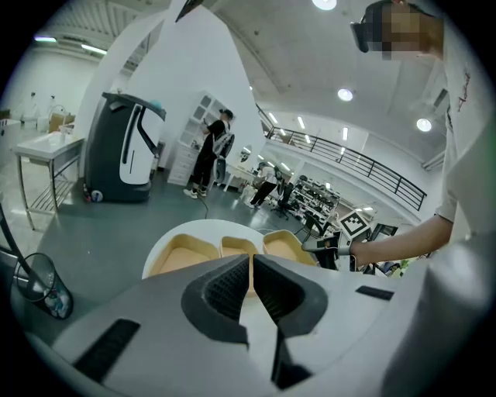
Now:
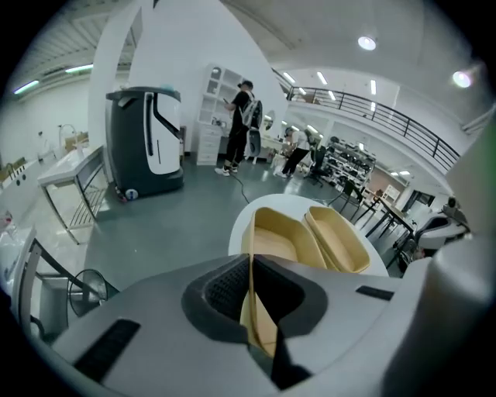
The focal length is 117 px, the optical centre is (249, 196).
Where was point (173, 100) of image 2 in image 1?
[158, 117]
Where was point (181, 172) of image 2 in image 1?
[149, 186]
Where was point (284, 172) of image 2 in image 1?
[252, 203]
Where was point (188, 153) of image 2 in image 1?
[162, 169]
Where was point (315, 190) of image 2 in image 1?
[281, 222]
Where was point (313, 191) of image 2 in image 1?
[279, 223]
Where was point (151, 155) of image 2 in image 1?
[124, 163]
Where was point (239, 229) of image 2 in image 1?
[166, 239]
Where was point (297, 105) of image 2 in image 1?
[274, 143]
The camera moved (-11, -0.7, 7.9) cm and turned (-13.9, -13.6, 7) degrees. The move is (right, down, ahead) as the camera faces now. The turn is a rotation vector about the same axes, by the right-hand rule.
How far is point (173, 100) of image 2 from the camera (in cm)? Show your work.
In image 1: (158, 117)
Lens distortion: too large to triangulate
Depth ≈ 78.6 cm
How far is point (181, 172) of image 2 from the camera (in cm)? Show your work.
In image 1: (149, 186)
Lens distortion: too large to triangulate
Depth ≈ 127.8 cm
